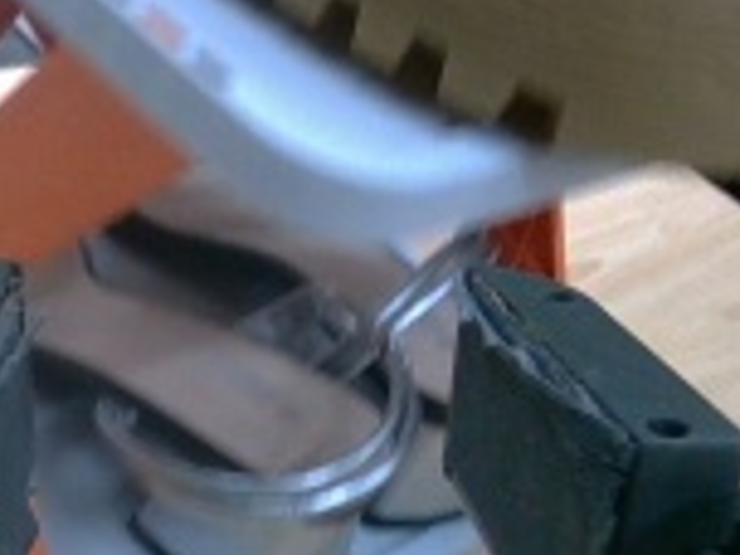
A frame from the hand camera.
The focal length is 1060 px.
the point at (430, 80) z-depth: 19 cm
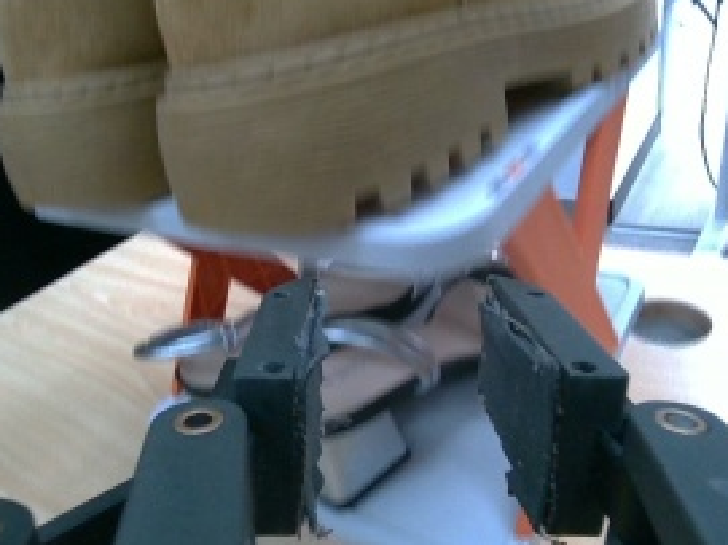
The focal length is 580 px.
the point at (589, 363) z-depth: 8 cm
